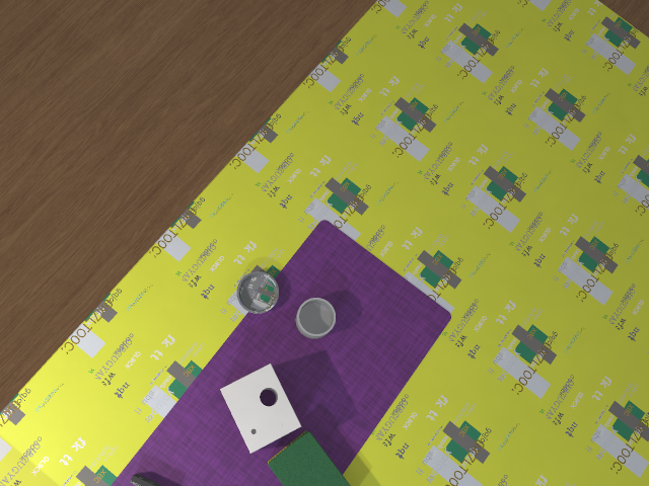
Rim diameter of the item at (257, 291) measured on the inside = 5.8 cm
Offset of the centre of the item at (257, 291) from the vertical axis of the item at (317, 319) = 9.4 cm
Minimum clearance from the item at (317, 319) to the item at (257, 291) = 3.4 cm
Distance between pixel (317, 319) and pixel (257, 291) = 10.2 cm
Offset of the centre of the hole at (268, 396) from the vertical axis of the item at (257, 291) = 15.5 cm
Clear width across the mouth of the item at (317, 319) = 5.1 cm
